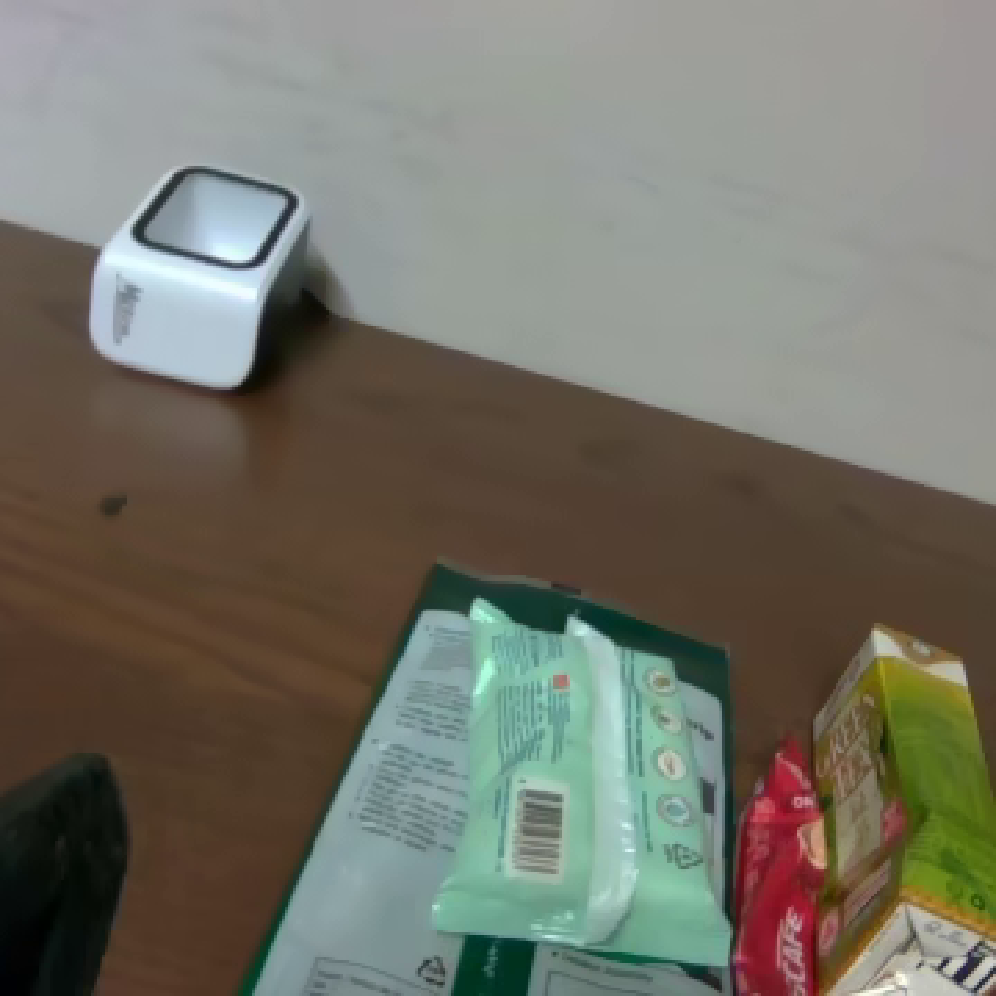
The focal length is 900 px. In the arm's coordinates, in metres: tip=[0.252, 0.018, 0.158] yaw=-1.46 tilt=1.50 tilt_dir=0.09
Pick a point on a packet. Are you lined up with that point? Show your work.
Packet: at (781, 856)
Spot straight below the gripper: below the image
Gap right in the image ≈ 0.111 m
Gap up in the image ≈ 0.139 m
Image right, in the arm's axes = (cos(yaw), sin(yaw)) = (cos(-1.46), sin(-1.46)) = (0.111, -0.994)
Image up, in the arm's axes = (-sin(yaw), cos(yaw)) = (0.994, 0.111)
Move = gap right × image right + gap up × image up = 0.111 × (0.111, -0.994) + 0.139 × (0.994, 0.111) = (0.150, -0.095) m
Target = tip + move = (0.252, 0.018) + (0.150, -0.095) = (0.402, -0.077) m
Distance to move = √(0.150² + (-0.095)²) = 0.178 m
Lined up (within 0.02 m)? 0.178 ≥ 0.02, so no
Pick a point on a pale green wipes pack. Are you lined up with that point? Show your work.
Pale green wipes pack: at (579, 859)
Spot straight below the gripper: below the image
Gap right in the image ≈ 0.036 m
Gap up in the image ≈ 0.108 m
Image right, in the arm's axes = (cos(yaw), sin(yaw)) = (cos(-1.46), sin(-1.46)) = (0.111, -0.994)
Image up, in the arm's axes = (-sin(yaw), cos(yaw)) = (0.994, 0.111)
Move = gap right × image right + gap up × image up = 0.036 × (0.111, -0.994) + 0.108 × (0.994, 0.111) = (0.111, -0.024) m
Target = tip + move = (0.252, 0.018) + (0.111, -0.024) = (0.363, -0.006) m
Distance to move = √(0.111² + (-0.024)²) = 0.114 m
Lined up (within 0.02 m)? 0.114 ≥ 0.02, so no
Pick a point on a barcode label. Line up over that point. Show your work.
Barcode label: at (535, 812)
Spot straight below the gripper: below the image
Gap right in the image ≈ 0.022 m
Gap up in the image ≈ 0.119 m
Image right, in the arm's axes = (cos(yaw), sin(yaw)) = (cos(-1.46), sin(-1.46)) = (0.111, -0.994)
Image up, in the arm's axes = (-sin(yaw), cos(yaw)) = (0.994, 0.111)
Move = gap right × image right + gap up × image up = 0.022 × (0.111, -0.994) + 0.119 × (0.994, 0.111) = (0.121, -0.009) m
Target = tip + move = (0.252, 0.018) + (0.121, -0.009) = (0.373, 0.009) m
Distance to move = √(0.121² + (-0.009)²) = 0.121 m
Already lined up (within 0.02 m)? 0.121 ≥ 0.02, so no
